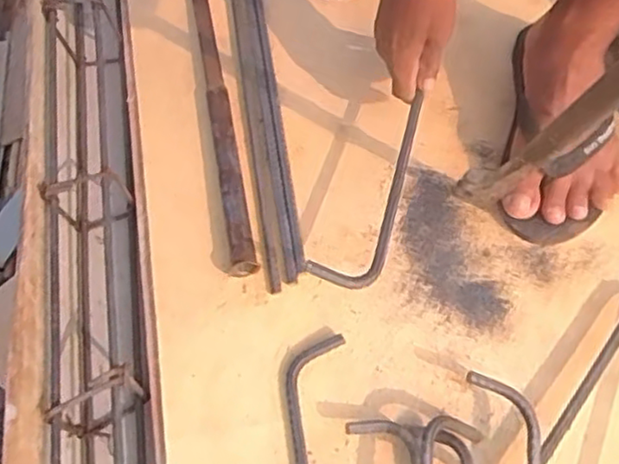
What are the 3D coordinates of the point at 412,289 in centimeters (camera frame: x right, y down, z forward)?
(9.6, 5.1, 63.8)

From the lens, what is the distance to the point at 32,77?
0.644 metres

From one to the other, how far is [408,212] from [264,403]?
231mm

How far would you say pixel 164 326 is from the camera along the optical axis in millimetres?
613

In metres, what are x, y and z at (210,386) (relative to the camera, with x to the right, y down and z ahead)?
(-0.089, 0.133, 0.597)

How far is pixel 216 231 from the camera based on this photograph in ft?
2.151

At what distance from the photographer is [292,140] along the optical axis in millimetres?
693

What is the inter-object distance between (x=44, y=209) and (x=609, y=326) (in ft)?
1.731

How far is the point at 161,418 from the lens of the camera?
590 millimetres

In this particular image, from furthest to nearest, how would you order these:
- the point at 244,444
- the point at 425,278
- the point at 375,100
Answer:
1. the point at 375,100
2. the point at 425,278
3. the point at 244,444

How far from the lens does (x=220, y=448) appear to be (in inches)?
22.76

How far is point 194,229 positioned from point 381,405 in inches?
9.43

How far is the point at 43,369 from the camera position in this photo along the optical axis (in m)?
0.552

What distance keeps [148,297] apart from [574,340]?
0.389 m

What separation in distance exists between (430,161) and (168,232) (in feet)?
0.925

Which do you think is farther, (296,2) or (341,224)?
(296,2)

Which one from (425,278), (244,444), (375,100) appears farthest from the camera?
(375,100)

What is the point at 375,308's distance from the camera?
2.061 feet

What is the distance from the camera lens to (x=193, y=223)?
2.160 feet

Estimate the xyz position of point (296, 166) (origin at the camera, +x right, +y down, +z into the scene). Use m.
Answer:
(-0.015, -0.071, 0.683)

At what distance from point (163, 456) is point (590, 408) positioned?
361 mm

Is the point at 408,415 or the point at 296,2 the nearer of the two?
the point at 408,415

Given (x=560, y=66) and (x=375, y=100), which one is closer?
(x=560, y=66)
